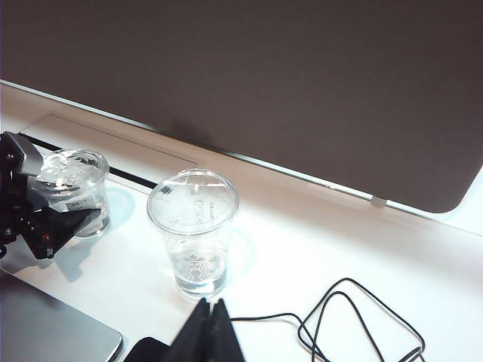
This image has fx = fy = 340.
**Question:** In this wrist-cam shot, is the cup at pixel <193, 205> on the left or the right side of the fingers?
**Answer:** left

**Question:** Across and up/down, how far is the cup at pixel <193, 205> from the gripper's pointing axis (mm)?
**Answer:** left: 50, down: 127

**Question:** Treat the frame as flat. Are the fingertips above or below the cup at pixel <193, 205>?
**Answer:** below

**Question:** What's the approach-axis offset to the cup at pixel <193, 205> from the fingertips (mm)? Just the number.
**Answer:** 227

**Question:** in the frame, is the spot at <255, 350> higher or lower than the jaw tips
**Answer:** lower

